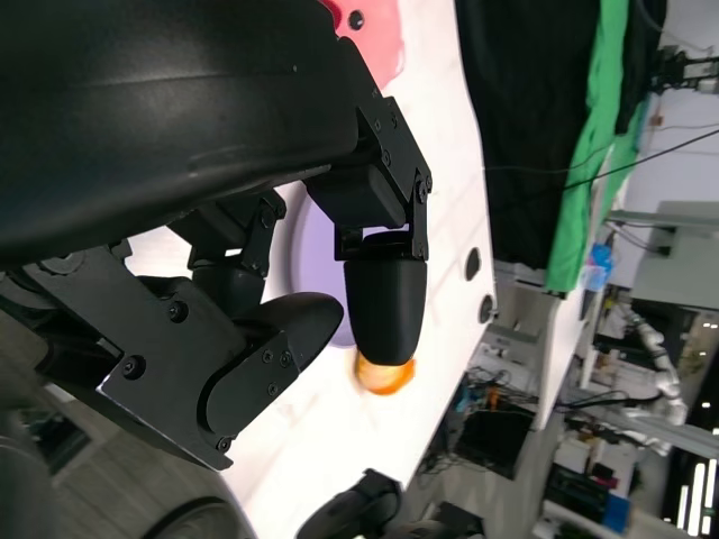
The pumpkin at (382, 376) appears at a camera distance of 0.488 metres.
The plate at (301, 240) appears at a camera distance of 0.355 metres.
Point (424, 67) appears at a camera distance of 0.496 metres.
